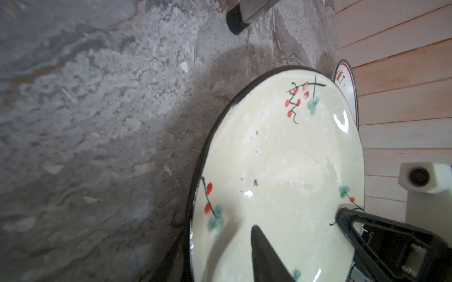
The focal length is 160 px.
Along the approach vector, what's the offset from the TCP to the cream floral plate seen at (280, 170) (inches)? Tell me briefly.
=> 1.8 inches from the fingertips.
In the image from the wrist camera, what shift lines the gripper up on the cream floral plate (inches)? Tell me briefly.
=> You'd go 1.9 inches to the right and 0.4 inches up.
